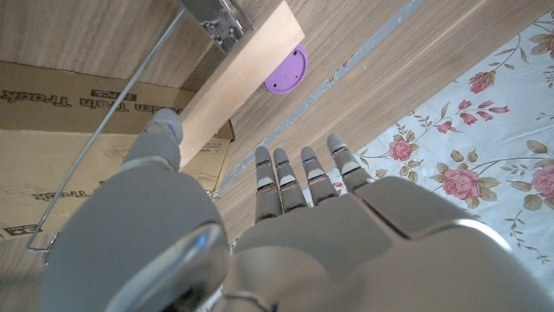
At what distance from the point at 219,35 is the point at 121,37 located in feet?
0.353

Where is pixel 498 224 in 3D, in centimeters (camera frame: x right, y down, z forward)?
(39.4, 10.3, 33.7)

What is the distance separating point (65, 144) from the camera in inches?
5.62

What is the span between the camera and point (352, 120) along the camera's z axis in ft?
1.286

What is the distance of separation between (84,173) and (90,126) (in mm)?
47

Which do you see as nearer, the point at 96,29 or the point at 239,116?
the point at 96,29

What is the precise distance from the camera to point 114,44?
16.3cm

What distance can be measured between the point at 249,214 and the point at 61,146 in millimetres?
449

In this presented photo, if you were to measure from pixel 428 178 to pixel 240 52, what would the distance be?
0.464 metres

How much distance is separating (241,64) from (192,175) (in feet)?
0.455

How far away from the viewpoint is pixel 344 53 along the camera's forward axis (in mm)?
260

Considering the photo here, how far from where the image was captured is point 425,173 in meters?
0.415

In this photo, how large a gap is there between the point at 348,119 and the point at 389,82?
8.8cm

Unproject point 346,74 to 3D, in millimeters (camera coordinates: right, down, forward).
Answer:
(112, -119, 291)

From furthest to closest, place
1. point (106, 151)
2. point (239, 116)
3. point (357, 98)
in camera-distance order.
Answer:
point (357, 98) → point (239, 116) → point (106, 151)

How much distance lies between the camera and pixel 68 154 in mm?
149

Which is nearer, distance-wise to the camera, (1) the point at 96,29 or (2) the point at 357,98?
(1) the point at 96,29

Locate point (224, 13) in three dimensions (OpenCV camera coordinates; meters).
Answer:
(-0.027, -0.077, 0.110)

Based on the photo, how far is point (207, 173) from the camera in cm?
23.0

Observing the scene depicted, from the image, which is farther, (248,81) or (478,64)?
(478,64)

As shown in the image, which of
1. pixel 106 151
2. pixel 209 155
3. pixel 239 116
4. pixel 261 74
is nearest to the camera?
pixel 261 74

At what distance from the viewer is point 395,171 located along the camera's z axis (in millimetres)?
450

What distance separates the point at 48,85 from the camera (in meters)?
0.150
